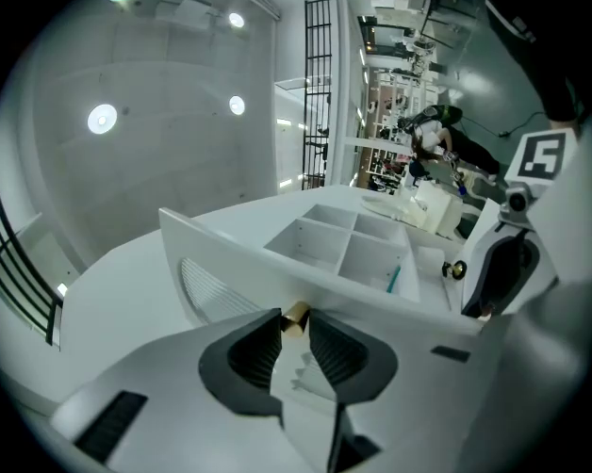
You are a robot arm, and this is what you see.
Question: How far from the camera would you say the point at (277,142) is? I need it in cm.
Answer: 500.1 centimeters

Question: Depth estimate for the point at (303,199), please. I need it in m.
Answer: 1.884 meters

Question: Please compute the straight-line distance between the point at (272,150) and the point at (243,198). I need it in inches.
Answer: 90.8 inches

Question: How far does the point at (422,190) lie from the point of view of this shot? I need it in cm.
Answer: 145.4 centimeters

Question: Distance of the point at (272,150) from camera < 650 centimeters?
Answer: Yes

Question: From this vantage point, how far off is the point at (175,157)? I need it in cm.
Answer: 317.6 centimeters

